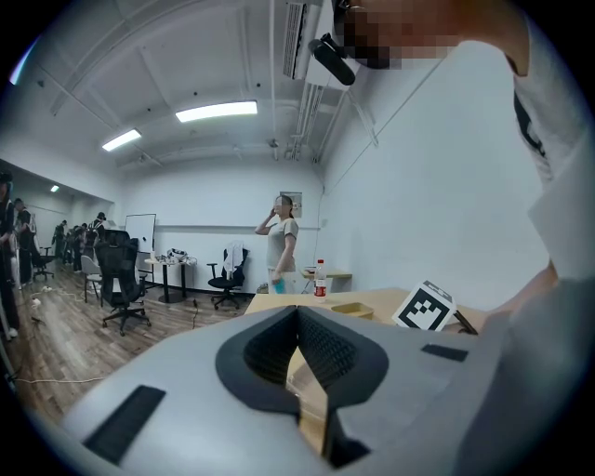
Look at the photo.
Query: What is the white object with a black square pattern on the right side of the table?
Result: It is a white cube with a black-and-white marker printed on it.
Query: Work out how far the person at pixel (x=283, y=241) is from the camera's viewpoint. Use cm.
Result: From the viewpoint of this photo, the person at pixel (x=283, y=241) is 134 centimeters away.
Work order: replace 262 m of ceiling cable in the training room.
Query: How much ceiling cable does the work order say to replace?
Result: 262 m
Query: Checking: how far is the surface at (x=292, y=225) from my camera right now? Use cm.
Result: From the look of it, the surface at (x=292, y=225) is 131 centimeters from the camera.
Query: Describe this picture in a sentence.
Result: A wide-angle view from a gripper shows a white-walled room with a wooden floor, office chairs, a table in front and several people around.
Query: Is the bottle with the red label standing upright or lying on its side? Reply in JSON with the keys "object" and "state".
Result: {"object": "bottle", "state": "upright"}
